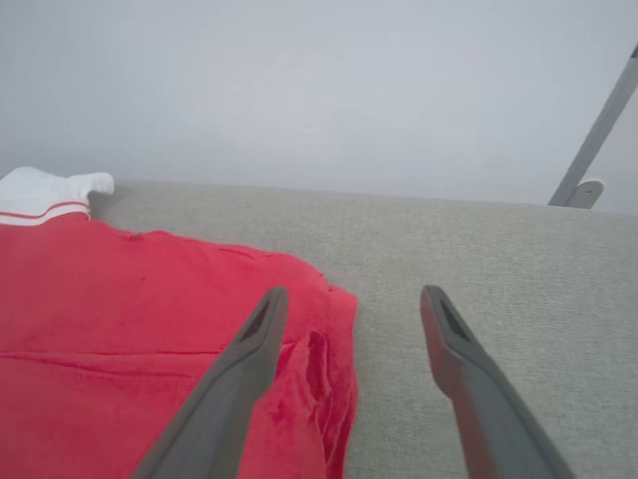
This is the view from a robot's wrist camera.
Input: Locate the pale wall with one point.
Output: (320,86)
Input: Looking at this photo, what's the depth of the point at (429,170)? Give it in cm. Round it.
Output: 47cm.
Input: Does the garment at (88,299) sit beyond the 20cm mark from the camera?
Output: Yes.
Input: The point at (178,24) or the point at (407,209), farther from camera?
Output: The point at (178,24).
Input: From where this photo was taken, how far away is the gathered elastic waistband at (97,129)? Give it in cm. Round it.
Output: The camera can't see the gathered elastic waistband from here.
